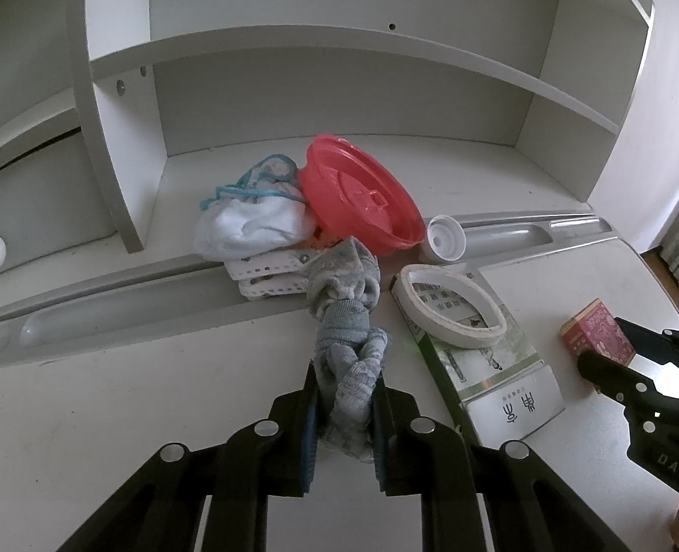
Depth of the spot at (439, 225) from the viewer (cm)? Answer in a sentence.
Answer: It's 21.9 cm away.
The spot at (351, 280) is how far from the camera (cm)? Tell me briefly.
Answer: Close to 12.3 cm.
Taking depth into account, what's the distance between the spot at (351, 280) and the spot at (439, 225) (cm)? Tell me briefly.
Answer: ~12.5 cm
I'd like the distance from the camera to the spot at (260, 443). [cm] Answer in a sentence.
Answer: The camera is 6.5 cm from the spot at (260, 443).
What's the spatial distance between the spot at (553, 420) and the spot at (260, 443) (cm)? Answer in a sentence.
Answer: I'd say 16.6 cm.
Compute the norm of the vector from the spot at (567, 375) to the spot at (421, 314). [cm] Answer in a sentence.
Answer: I get 11.8 cm.
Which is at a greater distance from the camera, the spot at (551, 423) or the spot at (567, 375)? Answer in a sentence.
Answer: The spot at (567, 375) is the more distant one.
